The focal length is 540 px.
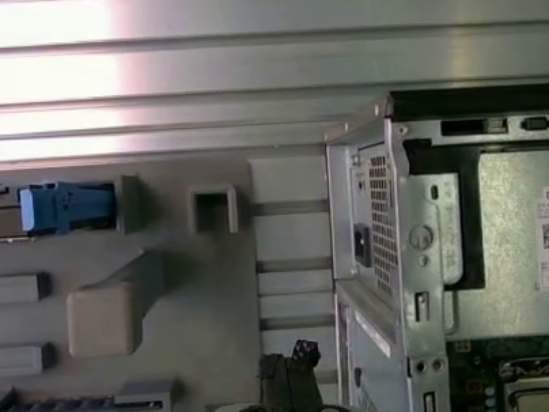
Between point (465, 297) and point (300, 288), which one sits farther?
point (300, 288)

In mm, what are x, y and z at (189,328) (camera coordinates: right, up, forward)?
(-58, -83, 370)

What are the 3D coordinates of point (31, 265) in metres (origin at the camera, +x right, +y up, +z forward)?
(-0.164, -0.040, 0.360)

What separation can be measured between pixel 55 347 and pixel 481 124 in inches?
11.99

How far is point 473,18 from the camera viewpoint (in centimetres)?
38.0

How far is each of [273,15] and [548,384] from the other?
311 millimetres

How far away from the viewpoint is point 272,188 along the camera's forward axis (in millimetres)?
376

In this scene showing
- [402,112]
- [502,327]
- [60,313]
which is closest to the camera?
[402,112]

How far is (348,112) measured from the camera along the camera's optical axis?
1.237 feet

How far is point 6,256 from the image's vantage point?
0.36 metres

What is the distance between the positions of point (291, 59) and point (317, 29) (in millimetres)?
28

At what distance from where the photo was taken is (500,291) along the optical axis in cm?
22.5

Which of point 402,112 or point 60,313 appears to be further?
point 60,313

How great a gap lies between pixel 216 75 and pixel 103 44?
3.24 inches

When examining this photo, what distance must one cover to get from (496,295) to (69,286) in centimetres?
26.9

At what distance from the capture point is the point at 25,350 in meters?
0.35

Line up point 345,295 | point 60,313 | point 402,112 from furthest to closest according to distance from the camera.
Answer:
1. point 60,313
2. point 345,295
3. point 402,112

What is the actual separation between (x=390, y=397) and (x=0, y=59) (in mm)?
328

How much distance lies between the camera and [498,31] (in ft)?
1.25

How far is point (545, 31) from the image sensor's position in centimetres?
38.3

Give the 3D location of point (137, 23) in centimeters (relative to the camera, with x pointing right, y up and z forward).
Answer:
(-9.6, 12.8, 36.5)

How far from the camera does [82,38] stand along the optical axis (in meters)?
0.36

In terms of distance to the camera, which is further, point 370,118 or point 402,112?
point 370,118
